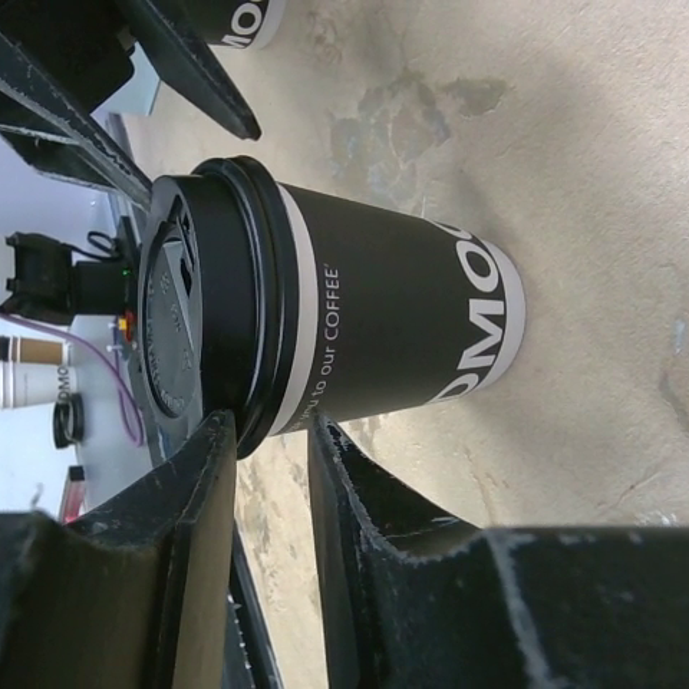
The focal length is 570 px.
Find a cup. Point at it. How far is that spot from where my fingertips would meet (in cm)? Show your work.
Where the fingertips would meet: pixel (274, 421), depth ~ 14.9 cm
Cup: pixel (294, 302), depth ~ 13.8 cm
Ahead = object depth - fingertip depth = 13.8 - 14.9 = -1.1 cm
Right of the fingertips ~ 0.5 cm
Down from the fingertips ~ -3.0 cm
Distance = sqrt(ahead**2 + right**2 + down**2) = sqrt((-1.1)**2 + 0.5**2 + (-3.0)**2) = 3.2 cm
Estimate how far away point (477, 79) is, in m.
0.21
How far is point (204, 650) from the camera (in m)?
0.09
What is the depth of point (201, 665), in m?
0.08
